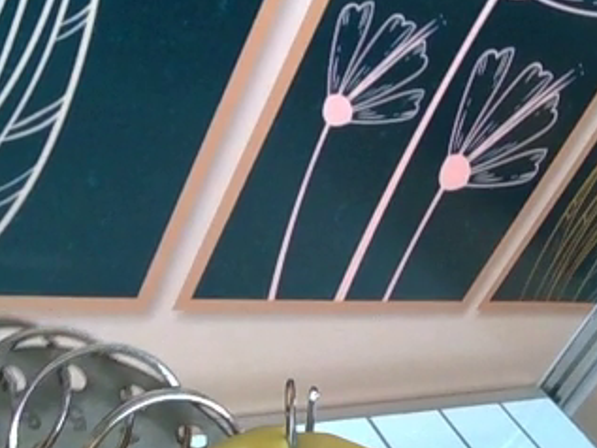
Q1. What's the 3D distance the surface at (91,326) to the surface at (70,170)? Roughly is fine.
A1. 129 mm.

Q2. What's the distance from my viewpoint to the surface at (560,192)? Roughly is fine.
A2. 707 mm.

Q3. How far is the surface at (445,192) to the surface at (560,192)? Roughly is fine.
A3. 155 mm.

